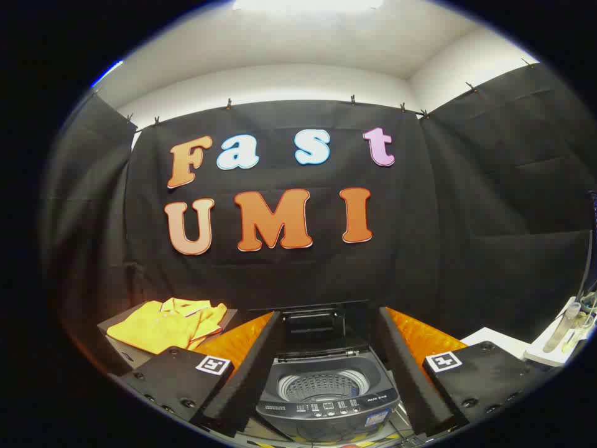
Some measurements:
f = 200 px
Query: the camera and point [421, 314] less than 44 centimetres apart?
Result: No
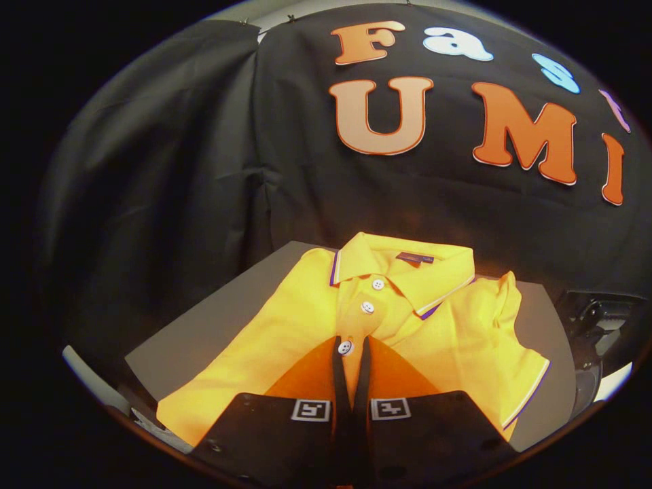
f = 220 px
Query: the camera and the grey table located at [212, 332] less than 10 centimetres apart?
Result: No
